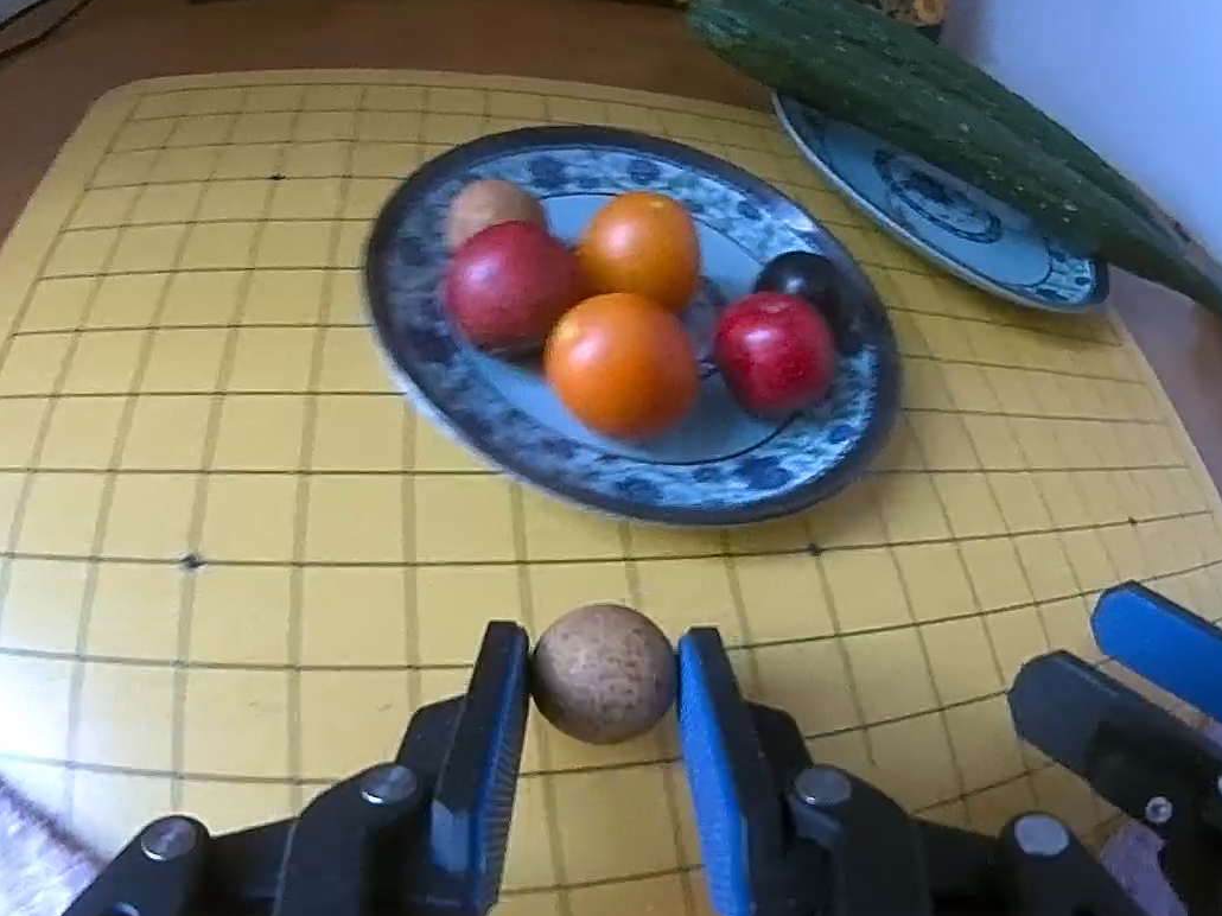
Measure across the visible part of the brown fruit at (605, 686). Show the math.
Physical size ≈ 2.3 cm
Edges: (605, 604), (605, 744)
Size in pixels = 744 - 604 = 140 px
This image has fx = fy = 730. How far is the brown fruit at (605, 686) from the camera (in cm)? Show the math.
Distance from the camera = focal length · physical size / size in pixels = 730 · 2.3 / 140 = 12.0 cm
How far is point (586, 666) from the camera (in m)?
0.111
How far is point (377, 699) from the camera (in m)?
0.128
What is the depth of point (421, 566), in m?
0.146
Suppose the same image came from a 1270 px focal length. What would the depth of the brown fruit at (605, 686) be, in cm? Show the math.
Distance from the camera = focal length · physical size / size in pixels = 1270 · 2.3 / 140 = 20.9 cm
